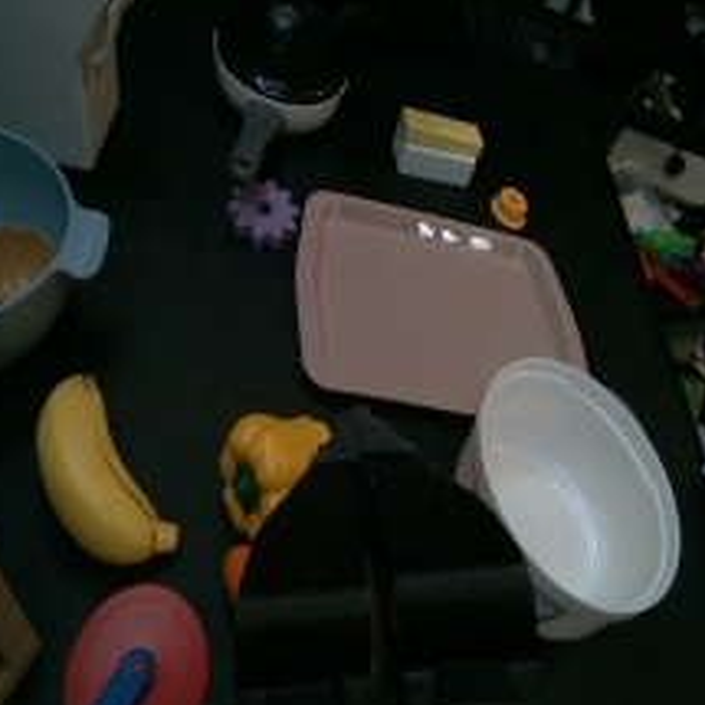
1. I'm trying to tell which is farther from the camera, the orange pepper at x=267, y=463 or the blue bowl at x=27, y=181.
blue bowl
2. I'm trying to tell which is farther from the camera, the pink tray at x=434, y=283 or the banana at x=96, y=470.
pink tray
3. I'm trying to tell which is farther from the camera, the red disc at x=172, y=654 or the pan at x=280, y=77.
pan
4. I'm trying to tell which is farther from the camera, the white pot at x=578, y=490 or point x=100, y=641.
white pot at x=578, y=490
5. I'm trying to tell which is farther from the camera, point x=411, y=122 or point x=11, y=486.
point x=411, y=122
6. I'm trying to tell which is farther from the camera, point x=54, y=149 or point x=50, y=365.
point x=54, y=149
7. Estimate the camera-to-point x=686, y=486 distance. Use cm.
39.0
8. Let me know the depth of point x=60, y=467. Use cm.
24.4
